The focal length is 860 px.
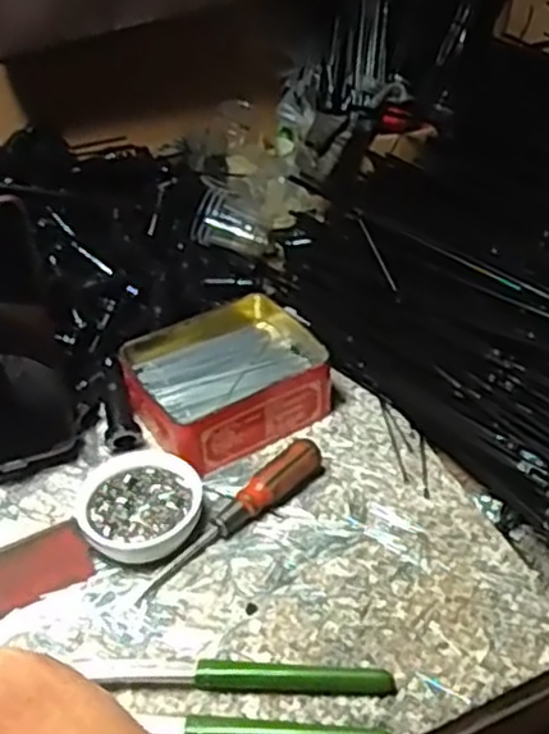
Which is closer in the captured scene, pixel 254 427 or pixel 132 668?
pixel 132 668

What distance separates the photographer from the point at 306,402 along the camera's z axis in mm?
593

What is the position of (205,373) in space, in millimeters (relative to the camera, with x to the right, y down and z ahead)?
(-50, 4, 626)

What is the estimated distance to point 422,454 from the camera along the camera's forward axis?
22.70 inches

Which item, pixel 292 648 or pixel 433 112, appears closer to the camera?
pixel 292 648

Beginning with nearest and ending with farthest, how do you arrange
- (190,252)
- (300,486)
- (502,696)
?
(502,696) → (300,486) → (190,252)

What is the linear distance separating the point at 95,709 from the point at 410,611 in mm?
319

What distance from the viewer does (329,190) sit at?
76.8cm

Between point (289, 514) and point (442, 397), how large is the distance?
0.446ft

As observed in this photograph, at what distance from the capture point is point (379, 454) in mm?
582

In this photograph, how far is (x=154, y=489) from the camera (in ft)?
1.795

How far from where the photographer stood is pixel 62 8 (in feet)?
2.139

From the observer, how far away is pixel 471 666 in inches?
18.06

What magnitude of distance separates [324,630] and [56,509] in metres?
0.193

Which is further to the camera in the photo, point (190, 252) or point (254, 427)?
point (190, 252)

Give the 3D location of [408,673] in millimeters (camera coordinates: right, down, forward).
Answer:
(70, 158, 457)

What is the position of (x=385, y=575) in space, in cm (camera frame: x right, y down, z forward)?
(6.4, 11.9, 50.3)

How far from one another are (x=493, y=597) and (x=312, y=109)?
47.8 centimetres

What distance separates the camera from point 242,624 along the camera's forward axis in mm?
487

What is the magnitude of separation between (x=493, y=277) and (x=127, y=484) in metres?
0.288

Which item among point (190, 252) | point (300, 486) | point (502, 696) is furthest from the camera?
point (190, 252)

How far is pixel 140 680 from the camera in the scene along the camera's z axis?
45.1cm

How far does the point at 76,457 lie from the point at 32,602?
0.388ft
